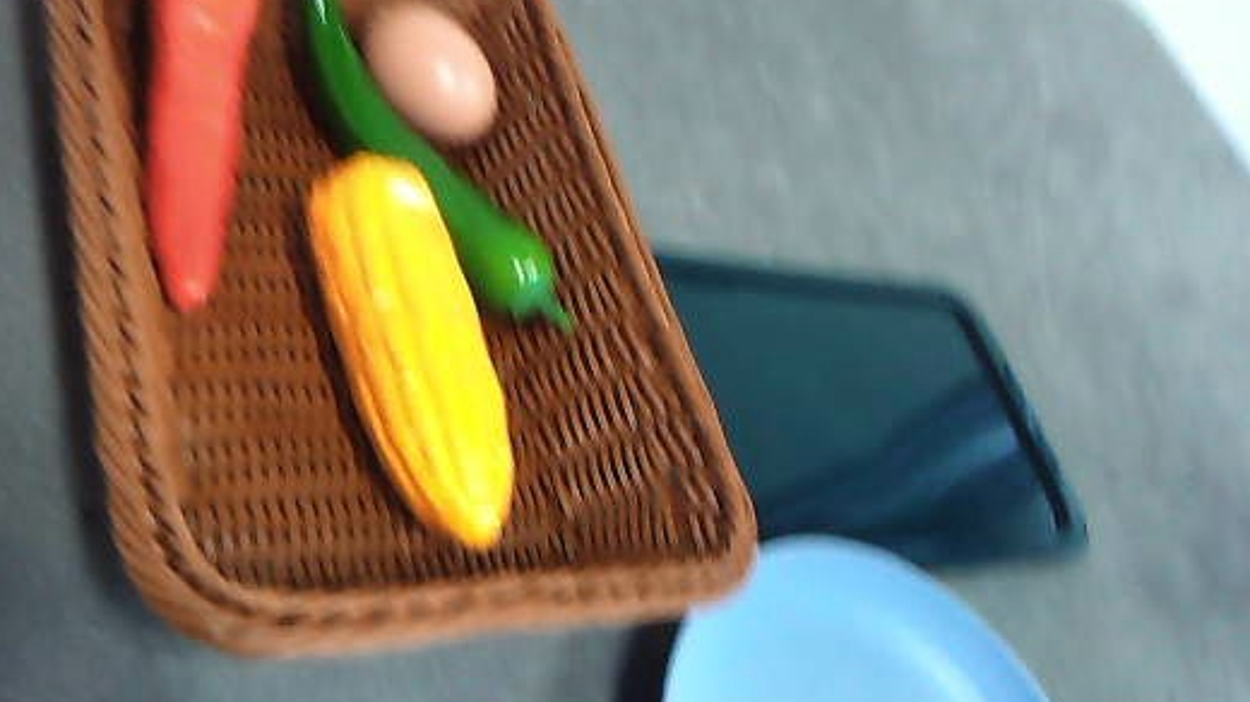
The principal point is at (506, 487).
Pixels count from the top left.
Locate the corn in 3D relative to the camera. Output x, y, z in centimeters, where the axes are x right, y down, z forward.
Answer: (-2.9, -4.3, 33.1)
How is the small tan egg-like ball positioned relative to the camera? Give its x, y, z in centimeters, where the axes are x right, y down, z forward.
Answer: (-2.8, -15.8, 41.6)
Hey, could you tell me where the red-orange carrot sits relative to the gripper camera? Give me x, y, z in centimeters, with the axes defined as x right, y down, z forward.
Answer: (-9.8, -13.0, 35.1)
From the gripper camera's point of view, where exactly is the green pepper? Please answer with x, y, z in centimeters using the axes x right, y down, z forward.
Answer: (-0.4, -8.6, 38.8)
